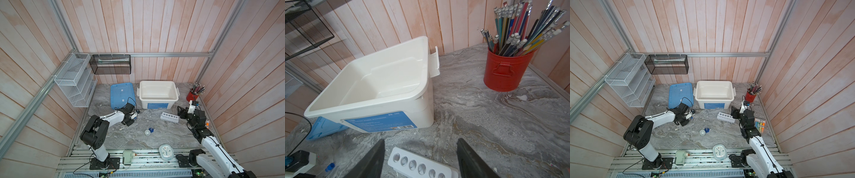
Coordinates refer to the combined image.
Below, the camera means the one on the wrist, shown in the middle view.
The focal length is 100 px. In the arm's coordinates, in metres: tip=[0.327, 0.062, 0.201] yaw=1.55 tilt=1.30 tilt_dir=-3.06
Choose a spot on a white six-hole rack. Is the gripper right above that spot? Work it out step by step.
White six-hole rack: pixel (420, 167)
Where the gripper would land: (444, 171)
Offset right in the picture: about -0.048 m
Offset up in the picture: about 0.009 m
Picture right, in the arm's axes = (cos(yaw), sin(yaw)) = (cos(1.55), sin(1.55)) = (0.021, 1.000)
Picture up, in the arm's axes = (-sin(yaw), cos(yaw)) = (-1.000, 0.021)
Move = offset right * picture right + offset up * picture up = -0.048 * (0.021, 1.000) + 0.009 * (-1.000, 0.021) = (-0.010, -0.048) m
New position = tip + move = (0.327, 0.062) + (-0.010, -0.048) = (0.317, 0.014) m
Distance to move = sqrt((-0.010)^2 + (-0.048)^2) = 0.049 m
Lined up (within 0.02 m)? 0.049 >= 0.02, so no
